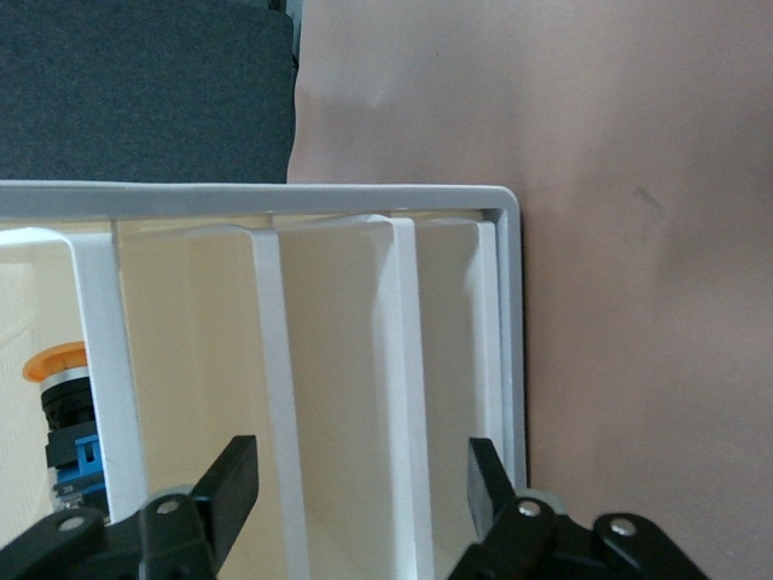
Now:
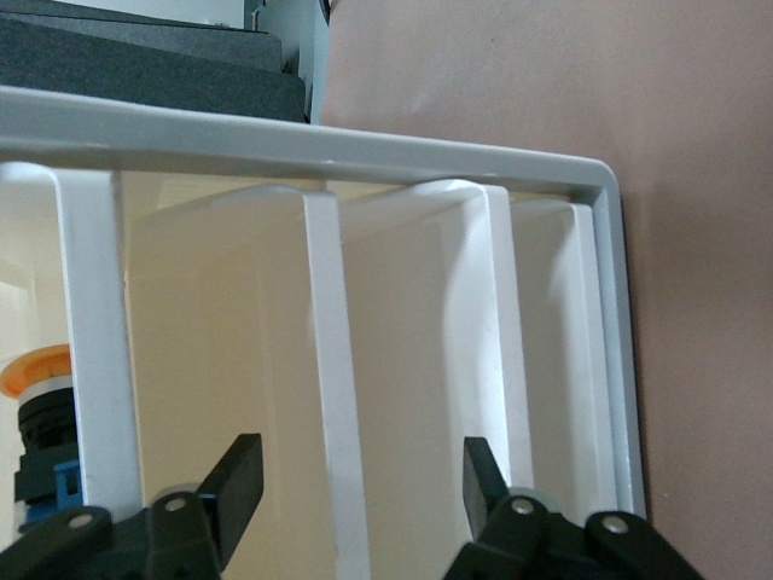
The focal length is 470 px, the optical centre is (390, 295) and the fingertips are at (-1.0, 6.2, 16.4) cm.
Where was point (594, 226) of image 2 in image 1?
[496, 241]
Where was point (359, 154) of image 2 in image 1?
[293, 203]
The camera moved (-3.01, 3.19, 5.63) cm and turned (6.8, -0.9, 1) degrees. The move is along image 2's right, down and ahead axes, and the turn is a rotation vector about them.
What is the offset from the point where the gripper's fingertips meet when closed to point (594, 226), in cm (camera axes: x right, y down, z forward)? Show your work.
Same point in image 1: (496, 241)
Lens distortion: small
Corrected for the turn = (496, 241) rotated by (-6.8, 0.9, -1) degrees = (503, 295)
Disparity in x = 503 − 594 = -91 px
Pixels from centre = 503 − 390 = 113 px
Depth = (focal length × move right − pixels from centre × move ahead) / disparity = (470 × (-3.01) − 113 × 5.63) / (-91) = (-1414.7 − 636.19) / (-91) = -2050.89 / (-91) = 22.5 cm
Right of the camera = (x − centre x) × depth / focal length = (594 − 390) × 22.5 / 470 = 9.8 cm
Down from the camera = (y − centre y) × depth / focal length = (226 − 295) × 22.5 / 470 = -3.3 cm
Offset = (right, down, depth) − fingertips = (9.8, -3.3, 22.5) − (-1.0, 6.2, 16.4) = (10.8, -9.5, 6.1) cm
Between the fingers? no
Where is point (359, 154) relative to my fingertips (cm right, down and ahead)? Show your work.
Same point in image 1: (293, 203)
Lens distortion: small
Corrected for the turn = (293, 203) rotated by (-6.8, 0.9, -1) degrees = (301, 262)
Disparity in y = 262 − 154 = 108 px
Pixels from centre = 262 − 295 = -33 px
Depth = (focal length × move down − pixels from centre × move ahead) / disparity = (470 × 3.19 − (-33) × 5.63) / 108 = (1499.3 − (-185.79)) / 108 = 1685.09 / 108 = 15.6 cm
Right of the camera = (x − centre x) × depth / focal length = (359 − 390) × 15.6 / 470 = -1.0 cm
Down from the camera = (y − centre y) × depth / focal length = (154 − 295) × 15.6 / 470 = -4.7 cm
Offset = (right, down, depth) − fingertips = (-1.0, -4.7, 15.6) − (-1.0, 6.2, 16.4) = (0.0, -10.9, -0.8) cm
Between the fingers? no
